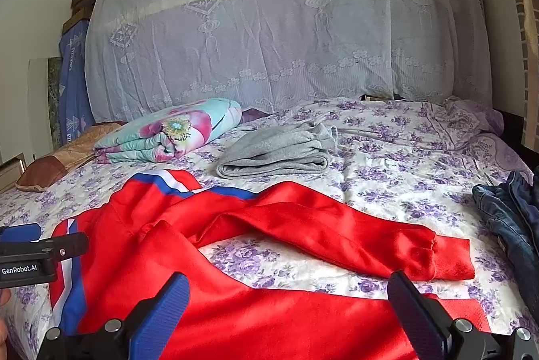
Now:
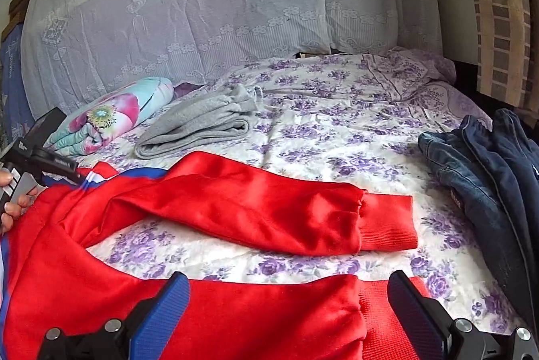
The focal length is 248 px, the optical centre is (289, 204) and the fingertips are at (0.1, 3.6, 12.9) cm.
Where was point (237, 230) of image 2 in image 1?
[342, 255]
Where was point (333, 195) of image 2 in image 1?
[412, 234]
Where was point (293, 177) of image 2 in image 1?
[374, 216]
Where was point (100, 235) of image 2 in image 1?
[198, 244]
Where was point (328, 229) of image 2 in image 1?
[411, 260]
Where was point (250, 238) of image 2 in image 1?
[352, 262]
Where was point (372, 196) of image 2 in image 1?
[440, 237]
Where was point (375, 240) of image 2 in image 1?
[445, 271]
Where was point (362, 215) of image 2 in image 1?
[435, 252]
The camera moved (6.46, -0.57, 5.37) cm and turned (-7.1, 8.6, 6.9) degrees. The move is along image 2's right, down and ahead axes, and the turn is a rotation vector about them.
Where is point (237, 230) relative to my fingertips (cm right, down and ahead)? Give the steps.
Same point in image 1: (342, 255)
Lens distortion: small
Corrected for the turn = (342, 255) rotated by (7.1, -8.6, -6.9) degrees = (307, 219)
Disparity in x = 307 - 237 = 70 px
Pixels from centre = 307 - 289 = 18 px
Depth = (focal length × move right - pixels from centre × move ahead) / disparity = (248 × 6.46 - 18 × 5.37) / 70 = (1602.08 - 96.66) / 70 = 1505.42 / 70 = 21.5 cm
Right of the camera = (x - centre x) × depth / focal length = (237 - 289) × 21.5 / 248 = -4.5 cm
Down from the camera = (y - centre y) × depth / focal length = (230 - 204) × 21.5 / 248 = 2.3 cm
From the fingertips = (right, down, depth) - fingertips = (-4.5, 2.3, 21.5) - (0.1, 3.6, 12.9) = (-4.6, -1.3, 8.6) cm
Between the fingers? no
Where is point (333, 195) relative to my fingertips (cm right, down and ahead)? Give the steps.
Same point in image 1: (412, 234)
Lens distortion: too large to triangulate
Depth by eye ≈ 24.0 cm
Right of the camera = (x - centre x) × depth / focal length = (333 - 289) × 24.0 / 248 = 4.3 cm
Down from the camera = (y - centre y) × depth / focal length = (195 - 204) × 24.0 / 248 = -0.9 cm
From the fingertips = (right, down, depth) - fingertips = (4.3, -0.9, 24.0) - (0.1, 3.6, 12.9) = (4.2, -4.5, 11.1) cm
Between the fingers? no
